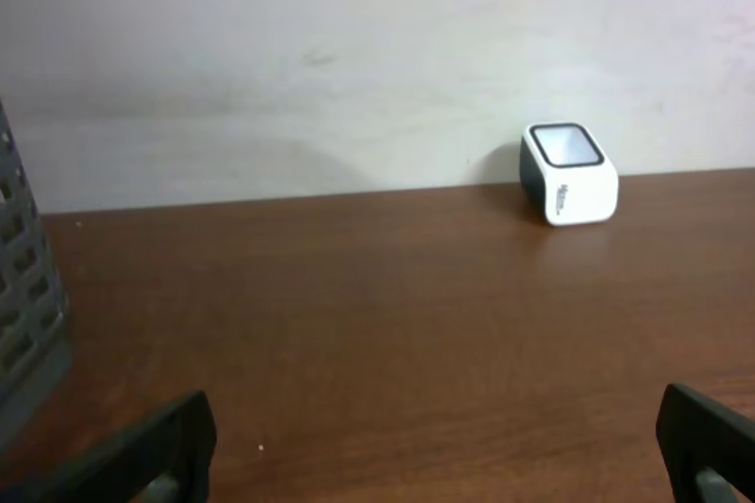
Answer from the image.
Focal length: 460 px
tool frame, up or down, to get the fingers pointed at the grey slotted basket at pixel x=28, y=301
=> down
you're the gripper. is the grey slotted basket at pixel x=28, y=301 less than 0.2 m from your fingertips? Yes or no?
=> no
